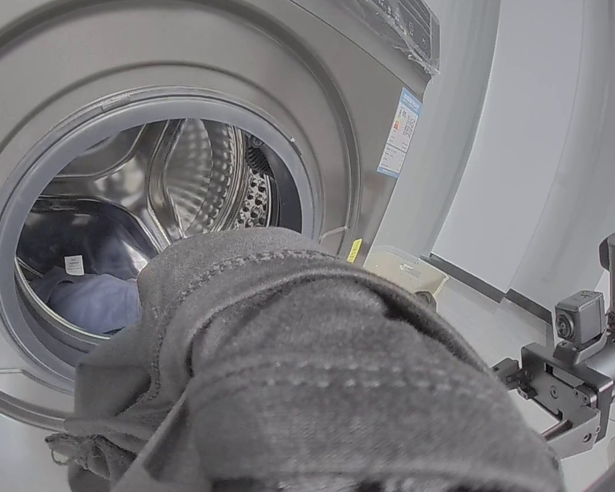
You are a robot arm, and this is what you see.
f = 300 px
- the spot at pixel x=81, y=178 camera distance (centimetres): 37.0
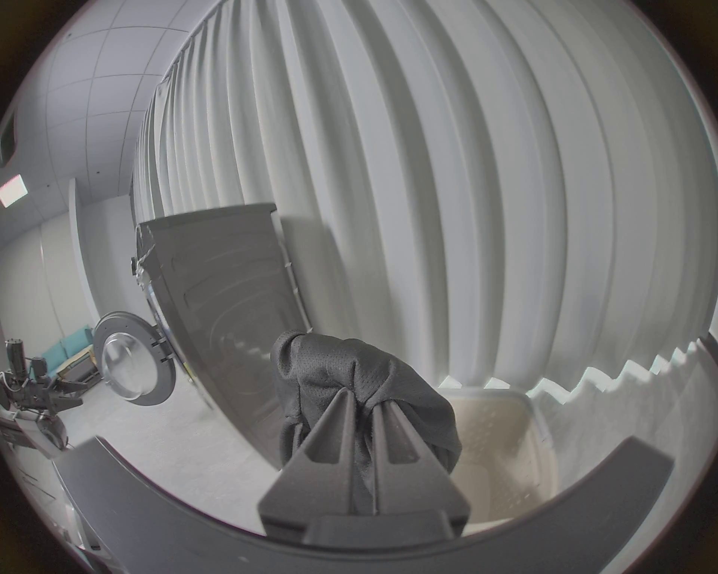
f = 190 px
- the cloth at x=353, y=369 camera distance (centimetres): 8.5
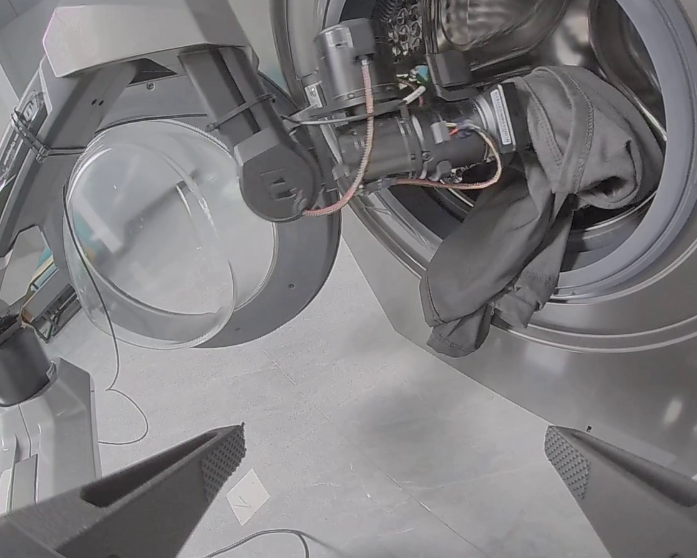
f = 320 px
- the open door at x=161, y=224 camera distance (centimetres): 40.0
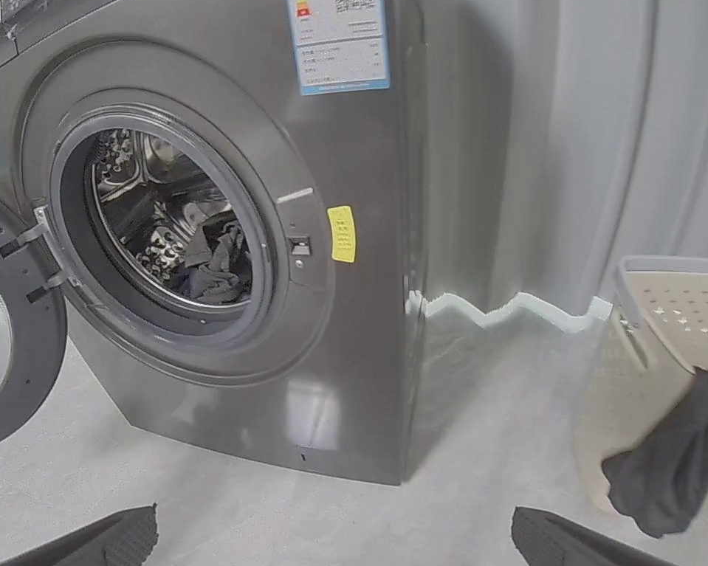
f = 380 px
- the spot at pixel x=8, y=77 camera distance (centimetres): 30.5
